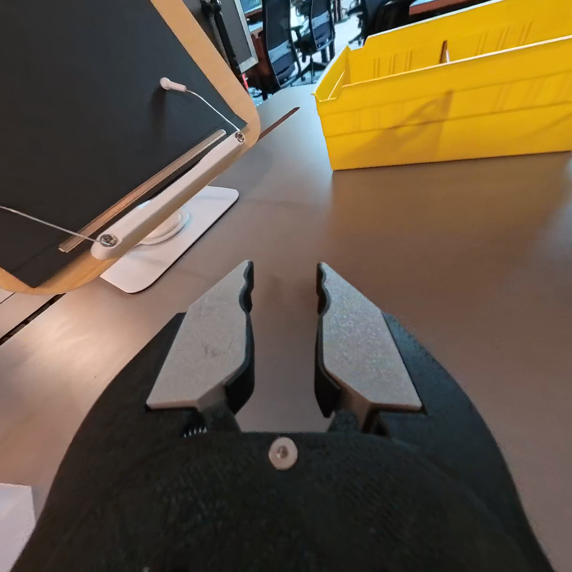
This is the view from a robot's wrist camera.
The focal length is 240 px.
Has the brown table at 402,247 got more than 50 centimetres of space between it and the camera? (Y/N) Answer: N.
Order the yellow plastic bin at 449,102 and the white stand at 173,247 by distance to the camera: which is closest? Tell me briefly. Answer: The yellow plastic bin, I think.
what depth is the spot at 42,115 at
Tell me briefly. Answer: Estimated at 20.3 centimetres.
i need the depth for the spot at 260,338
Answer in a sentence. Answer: The depth is 21.8 centimetres.
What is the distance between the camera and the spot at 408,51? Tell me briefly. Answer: Approximately 36.7 centimetres.
